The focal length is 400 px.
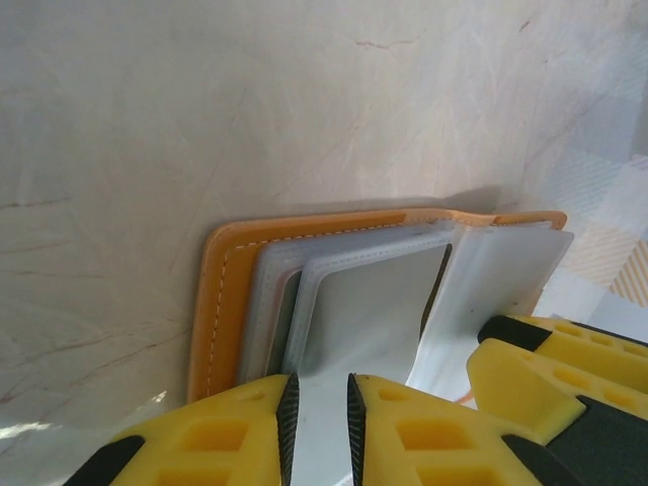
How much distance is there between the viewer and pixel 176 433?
6.4 cm

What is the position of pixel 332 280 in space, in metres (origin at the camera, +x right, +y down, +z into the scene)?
(0.003, 0.008, 0.086)

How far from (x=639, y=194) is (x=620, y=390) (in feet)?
1.052

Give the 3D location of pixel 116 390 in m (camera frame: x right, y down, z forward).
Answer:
(-0.038, 0.028, 0.075)

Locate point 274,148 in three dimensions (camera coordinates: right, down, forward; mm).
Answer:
(-8, -18, 74)

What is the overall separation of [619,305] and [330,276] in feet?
2.201

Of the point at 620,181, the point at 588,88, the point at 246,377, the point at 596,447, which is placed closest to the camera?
the point at 246,377

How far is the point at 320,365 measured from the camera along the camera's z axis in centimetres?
9.7

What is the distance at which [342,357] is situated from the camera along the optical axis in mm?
103

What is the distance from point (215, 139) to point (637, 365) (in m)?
0.163

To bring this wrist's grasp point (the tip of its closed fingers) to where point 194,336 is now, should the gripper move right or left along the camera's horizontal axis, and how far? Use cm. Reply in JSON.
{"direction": "left", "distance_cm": 2.6}

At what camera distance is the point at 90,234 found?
0.059 metres

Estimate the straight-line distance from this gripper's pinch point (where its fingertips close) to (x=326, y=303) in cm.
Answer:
2.3

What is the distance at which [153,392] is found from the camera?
8.2 cm

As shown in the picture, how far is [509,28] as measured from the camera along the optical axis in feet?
0.344

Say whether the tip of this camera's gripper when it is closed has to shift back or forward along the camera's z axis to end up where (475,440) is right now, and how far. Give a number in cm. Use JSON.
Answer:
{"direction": "back", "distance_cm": 3.2}

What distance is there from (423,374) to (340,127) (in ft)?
0.353

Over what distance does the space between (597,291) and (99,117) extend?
0.560 m

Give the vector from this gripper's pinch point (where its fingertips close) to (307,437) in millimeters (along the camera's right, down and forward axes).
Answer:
(-4, 19, 17)

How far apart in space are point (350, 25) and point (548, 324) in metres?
0.143

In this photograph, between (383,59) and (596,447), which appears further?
(596,447)

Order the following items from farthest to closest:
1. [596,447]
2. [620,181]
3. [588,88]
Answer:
[620,181]
[588,88]
[596,447]

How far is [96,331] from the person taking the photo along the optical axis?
6.7cm

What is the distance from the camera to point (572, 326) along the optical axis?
0.533 feet

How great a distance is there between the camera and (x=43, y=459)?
0.072 m

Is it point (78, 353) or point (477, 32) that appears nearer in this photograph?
point (78, 353)

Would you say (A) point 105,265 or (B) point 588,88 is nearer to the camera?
(A) point 105,265
